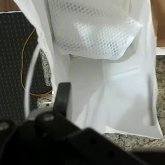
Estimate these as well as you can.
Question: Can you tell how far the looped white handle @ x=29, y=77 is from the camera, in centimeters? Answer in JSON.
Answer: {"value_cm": 156.8}

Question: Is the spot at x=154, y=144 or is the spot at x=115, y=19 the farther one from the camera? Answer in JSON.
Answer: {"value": "spot at x=154, y=144"}

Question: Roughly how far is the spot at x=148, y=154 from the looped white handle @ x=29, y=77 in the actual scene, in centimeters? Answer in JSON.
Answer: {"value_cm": 151.4}

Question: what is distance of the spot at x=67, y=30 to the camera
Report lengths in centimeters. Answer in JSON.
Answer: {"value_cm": 26.8}

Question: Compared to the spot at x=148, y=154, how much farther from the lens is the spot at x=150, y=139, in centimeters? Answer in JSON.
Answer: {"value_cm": 51.6}

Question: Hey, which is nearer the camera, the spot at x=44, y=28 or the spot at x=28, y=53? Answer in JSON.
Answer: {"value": "spot at x=44, y=28"}

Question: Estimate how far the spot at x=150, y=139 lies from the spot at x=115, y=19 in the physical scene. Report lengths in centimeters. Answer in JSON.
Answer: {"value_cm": 42.1}

